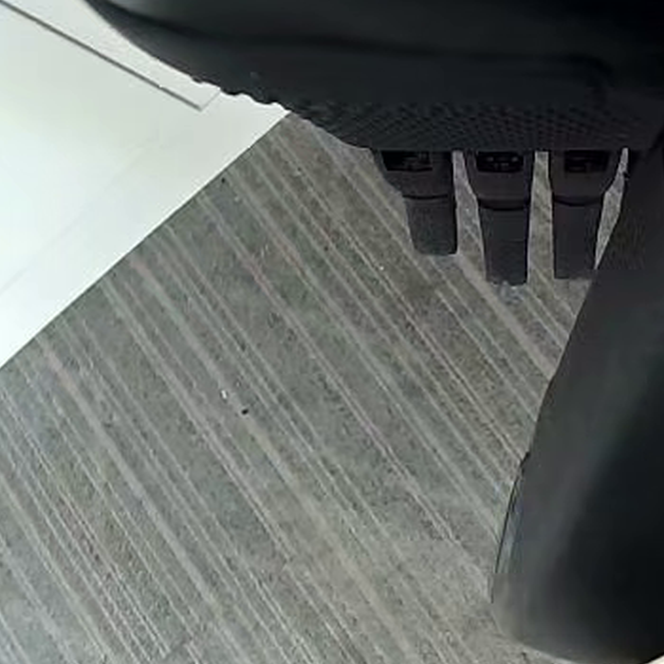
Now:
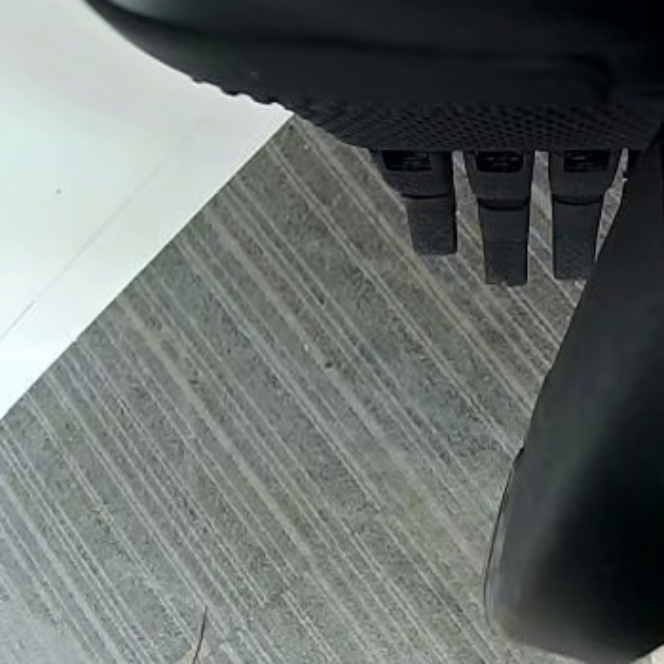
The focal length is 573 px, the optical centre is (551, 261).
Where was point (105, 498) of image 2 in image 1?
[8, 540]
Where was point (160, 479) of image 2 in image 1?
[66, 523]
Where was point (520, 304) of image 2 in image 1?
[439, 358]
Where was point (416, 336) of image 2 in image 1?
[335, 386]
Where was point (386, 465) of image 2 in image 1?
[297, 514]
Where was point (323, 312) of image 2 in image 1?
[244, 359]
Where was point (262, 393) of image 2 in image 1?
[177, 438]
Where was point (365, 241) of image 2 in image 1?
[289, 292]
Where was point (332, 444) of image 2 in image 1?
[245, 492]
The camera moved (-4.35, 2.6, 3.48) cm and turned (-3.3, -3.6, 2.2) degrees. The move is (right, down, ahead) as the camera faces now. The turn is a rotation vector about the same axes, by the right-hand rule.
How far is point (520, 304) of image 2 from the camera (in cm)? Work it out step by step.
Match in image 1: (439, 358)
Lens distortion: small
Corrected for the turn = (439, 358) rotated by (3.3, 3.6, -2.2) degrees = (480, 327)
Disparity in x = 480 − 520 = -40 px
Pixels from centre = 480 − 551 = -71 px
Depth = (focal length × move right − pixels from centre × move ahead) ÷ disparity = (573 × (-4.35) − (-71) × 3.48) ÷ (-40) = (-2492.55 − (-247.08)) ÷ (-40) = -2245.47 ÷ (-40) = 56.1 cm
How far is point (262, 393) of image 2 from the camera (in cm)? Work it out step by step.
Match in image 1: (177, 438)
Lens distortion: small
Corrected for the turn = (177, 438) rotated by (3.3, 3.6, -2.2) degrees = (238, 409)
Disparity in x = 238 − 262 = -24 px
Pixels from centre = 238 − 551 = -313 px
Depth = (focal length × move right − pixels from centre × move ahead) ÷ disparity = (573 × (-4.35) − (-313) × 3.48) ÷ (-24) = (-2492.55 − (-1089.24)) ÷ (-24) = -1403.31 ÷ (-24) = 58.5 cm
